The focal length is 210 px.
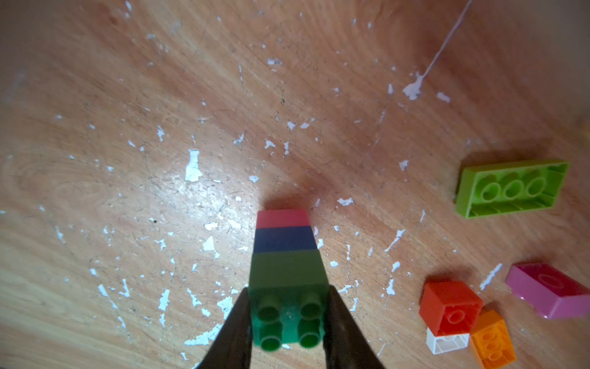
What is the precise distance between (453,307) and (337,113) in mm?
166

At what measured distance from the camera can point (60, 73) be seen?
106mm

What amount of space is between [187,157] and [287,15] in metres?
0.09

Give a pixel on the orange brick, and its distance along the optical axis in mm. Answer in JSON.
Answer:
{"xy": [491, 339], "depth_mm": 188}

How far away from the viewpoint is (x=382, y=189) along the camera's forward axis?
14.3 centimetres

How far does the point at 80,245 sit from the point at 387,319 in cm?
24.6

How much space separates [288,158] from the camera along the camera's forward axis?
130 mm

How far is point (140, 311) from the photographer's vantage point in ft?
0.52

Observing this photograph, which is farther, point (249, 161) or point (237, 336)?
point (249, 161)

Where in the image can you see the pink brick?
(549,289)

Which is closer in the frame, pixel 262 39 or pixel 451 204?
pixel 262 39

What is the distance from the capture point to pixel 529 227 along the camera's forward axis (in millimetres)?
165

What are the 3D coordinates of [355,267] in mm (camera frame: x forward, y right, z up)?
(163, 53, -65)

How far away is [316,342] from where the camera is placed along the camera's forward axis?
0.281 feet

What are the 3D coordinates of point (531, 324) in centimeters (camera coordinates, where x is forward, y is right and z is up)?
(20.6, 24.2, -13.5)

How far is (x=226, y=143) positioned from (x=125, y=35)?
0.221ft

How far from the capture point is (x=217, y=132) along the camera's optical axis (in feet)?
0.40

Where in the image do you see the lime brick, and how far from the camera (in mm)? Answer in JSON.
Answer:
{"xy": [510, 188], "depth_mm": 141}

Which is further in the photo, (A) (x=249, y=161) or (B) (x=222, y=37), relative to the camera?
(A) (x=249, y=161)

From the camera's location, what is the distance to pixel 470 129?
134mm
